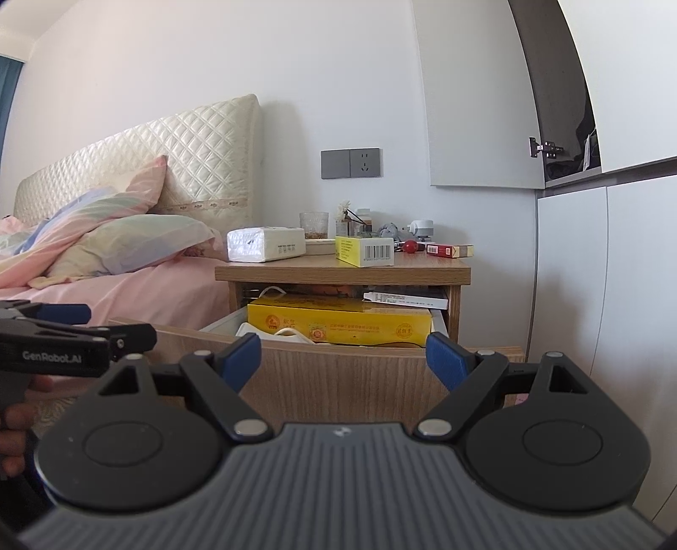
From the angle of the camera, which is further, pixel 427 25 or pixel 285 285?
pixel 427 25

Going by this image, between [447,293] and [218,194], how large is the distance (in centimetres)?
65.6

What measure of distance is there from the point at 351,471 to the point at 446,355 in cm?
7.1

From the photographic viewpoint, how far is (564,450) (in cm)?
4.2

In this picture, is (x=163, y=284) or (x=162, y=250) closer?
(x=163, y=284)

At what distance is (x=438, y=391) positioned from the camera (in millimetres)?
202

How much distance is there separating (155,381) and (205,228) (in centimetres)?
65.6

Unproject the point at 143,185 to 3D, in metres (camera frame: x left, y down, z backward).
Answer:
(0.588, -0.227, -0.770)

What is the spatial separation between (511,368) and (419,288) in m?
0.406

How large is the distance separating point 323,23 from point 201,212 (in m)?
0.746

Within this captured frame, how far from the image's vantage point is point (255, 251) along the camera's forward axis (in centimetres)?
52.1

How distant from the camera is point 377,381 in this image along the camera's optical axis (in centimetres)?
21.2

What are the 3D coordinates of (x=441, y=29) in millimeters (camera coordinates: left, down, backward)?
(-306, -729, -752)

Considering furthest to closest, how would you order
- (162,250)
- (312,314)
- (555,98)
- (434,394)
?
1. (555,98)
2. (162,250)
3. (312,314)
4. (434,394)

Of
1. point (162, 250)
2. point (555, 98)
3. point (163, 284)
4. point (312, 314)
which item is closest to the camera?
point (312, 314)

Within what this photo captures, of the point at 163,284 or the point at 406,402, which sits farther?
the point at 163,284

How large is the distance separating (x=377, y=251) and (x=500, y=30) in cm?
90.1

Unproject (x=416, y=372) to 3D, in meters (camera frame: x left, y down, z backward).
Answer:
(-0.051, 0.076, -0.204)

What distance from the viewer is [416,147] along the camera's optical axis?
845mm

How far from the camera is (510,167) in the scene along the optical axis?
77.5 centimetres

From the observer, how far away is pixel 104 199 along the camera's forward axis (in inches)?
23.86

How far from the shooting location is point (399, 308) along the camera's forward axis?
18.68 inches

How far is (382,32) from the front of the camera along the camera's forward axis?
809 millimetres
